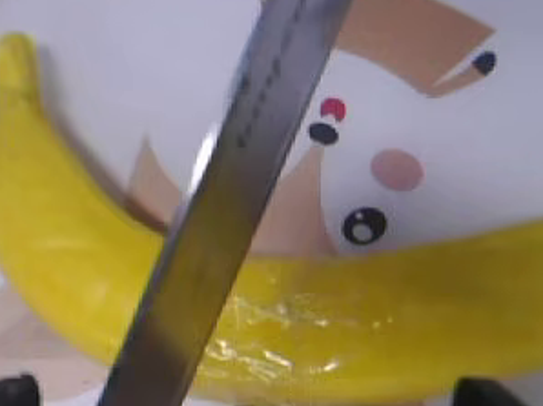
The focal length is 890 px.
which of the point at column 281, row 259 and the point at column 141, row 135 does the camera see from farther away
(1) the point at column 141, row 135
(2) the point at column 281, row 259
(1)
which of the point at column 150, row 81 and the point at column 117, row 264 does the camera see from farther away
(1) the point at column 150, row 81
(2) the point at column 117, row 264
(1)
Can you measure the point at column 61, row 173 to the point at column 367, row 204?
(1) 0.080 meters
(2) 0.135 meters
(1)
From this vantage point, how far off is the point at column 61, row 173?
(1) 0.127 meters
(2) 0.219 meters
(2)
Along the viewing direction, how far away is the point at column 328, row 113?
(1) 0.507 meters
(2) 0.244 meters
(2)
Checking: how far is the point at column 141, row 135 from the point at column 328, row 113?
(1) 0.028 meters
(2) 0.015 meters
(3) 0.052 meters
(3)
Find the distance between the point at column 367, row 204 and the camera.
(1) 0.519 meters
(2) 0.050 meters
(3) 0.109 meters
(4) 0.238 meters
(4)
